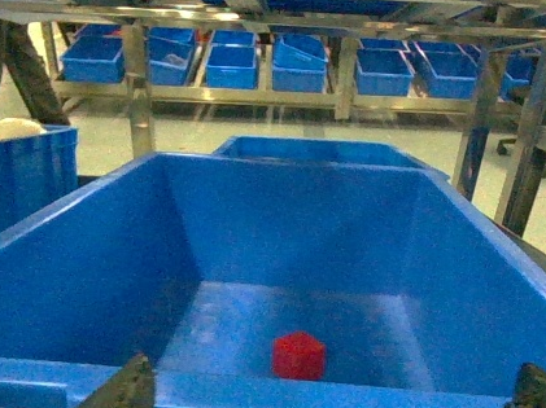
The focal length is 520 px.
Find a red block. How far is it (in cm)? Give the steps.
Position in the image: (297, 351)
Opposite edges: (273, 356), (324, 356)
Apparent span = 324 − 273 = 51 px
True span ≈ 4.8 cm
Depth = focal length × true span ÷ apparent span = 520 × 4.8 ÷ 51 = 48.9 cm
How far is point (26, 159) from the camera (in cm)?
83.3
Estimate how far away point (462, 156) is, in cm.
103.4
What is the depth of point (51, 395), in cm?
19.4
